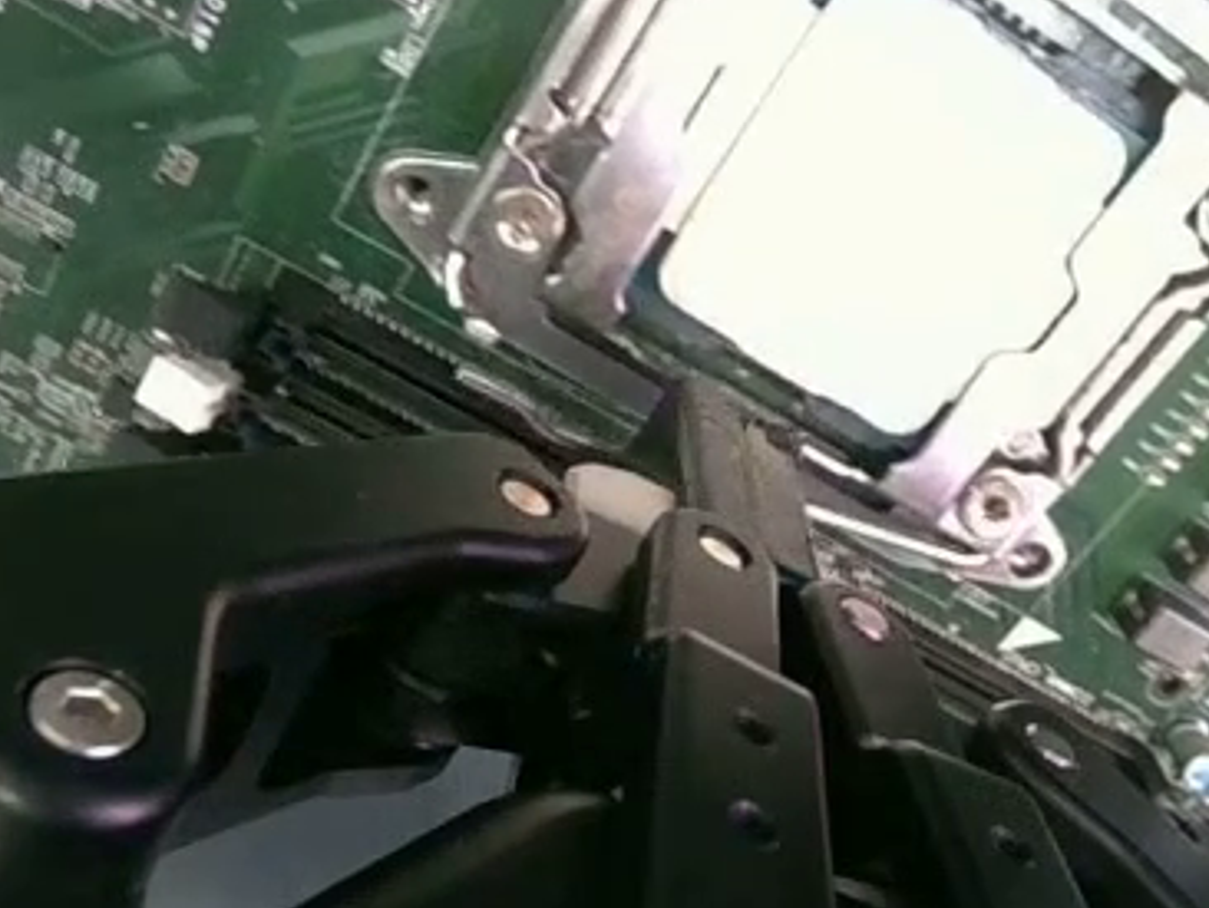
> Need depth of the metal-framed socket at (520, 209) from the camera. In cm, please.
Looks like 15.2cm.
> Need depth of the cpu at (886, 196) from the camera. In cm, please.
Looks like 14.9cm.
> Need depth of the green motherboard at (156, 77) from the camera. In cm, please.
Looks like 15.1cm.
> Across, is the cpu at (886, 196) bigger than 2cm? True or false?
True.
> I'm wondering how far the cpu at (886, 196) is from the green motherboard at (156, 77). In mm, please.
My estimate is 86mm.
